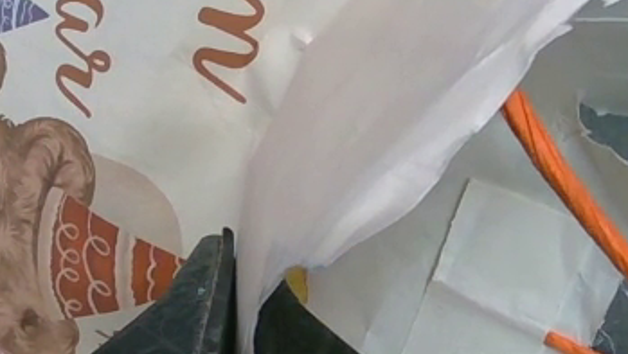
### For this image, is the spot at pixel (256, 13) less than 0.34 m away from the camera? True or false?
True.

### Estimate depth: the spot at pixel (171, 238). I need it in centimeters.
Approximately 15.3 cm.

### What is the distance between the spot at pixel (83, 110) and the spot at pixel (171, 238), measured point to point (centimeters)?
Approximately 3.3 cm.

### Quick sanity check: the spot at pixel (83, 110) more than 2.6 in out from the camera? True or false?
True.

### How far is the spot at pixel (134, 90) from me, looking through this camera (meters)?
Approximately 0.156 m.

